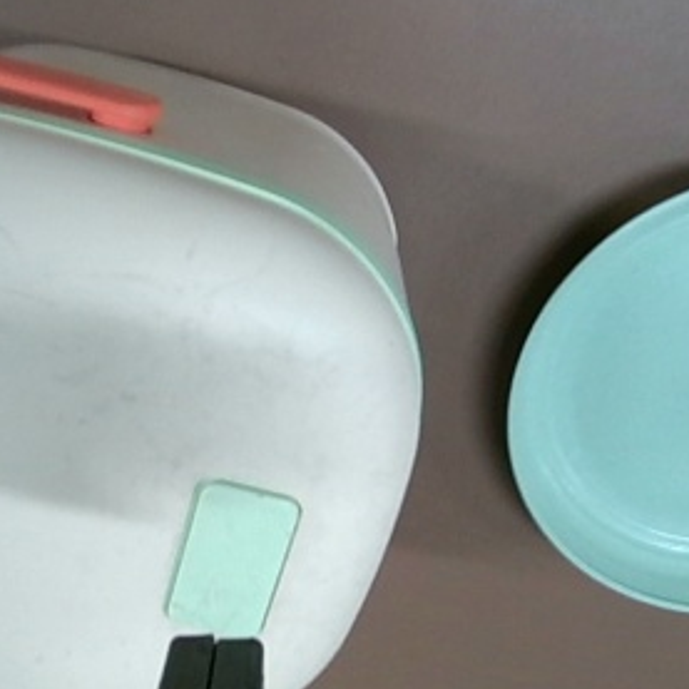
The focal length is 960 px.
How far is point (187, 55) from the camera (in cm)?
36.8
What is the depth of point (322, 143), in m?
0.318
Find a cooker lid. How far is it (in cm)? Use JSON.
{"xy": [28, 409], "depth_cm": 22.0}
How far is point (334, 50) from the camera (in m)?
0.363
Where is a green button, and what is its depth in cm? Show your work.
Pixel: (237, 558)
Endpoints: (181, 545), (282, 574)
Apparent span = sqrt((282 - 181)^2 + (574 - 545)^2) = 105 px
Physical span: about 2.5 cm
Distance from the camera = focal length * physical span / apparent span = 960 * 2.5 / 105 = 22.9 cm
